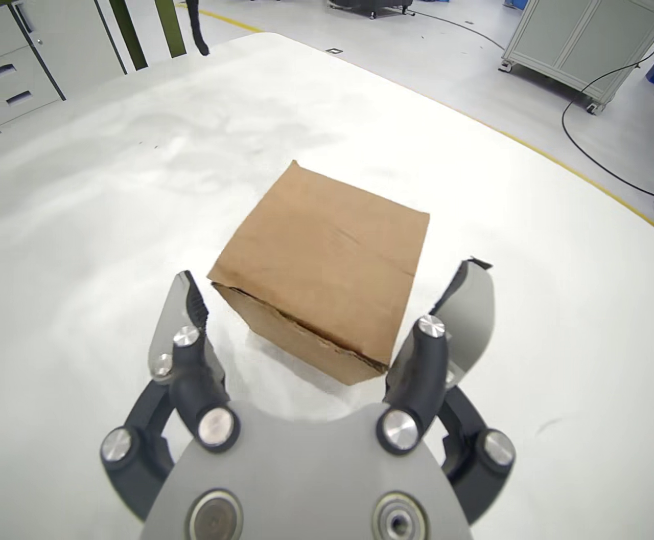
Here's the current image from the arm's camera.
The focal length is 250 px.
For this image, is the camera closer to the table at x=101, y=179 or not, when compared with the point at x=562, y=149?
yes
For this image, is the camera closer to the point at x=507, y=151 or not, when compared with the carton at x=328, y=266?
no
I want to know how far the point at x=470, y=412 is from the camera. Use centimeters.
It's roughly 7.3 cm from the lens.
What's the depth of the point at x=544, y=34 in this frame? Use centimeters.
I'd estimate 183.7 cm.
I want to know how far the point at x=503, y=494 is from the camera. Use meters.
0.132 m, roughly.
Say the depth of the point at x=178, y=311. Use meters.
Close to 0.093 m.
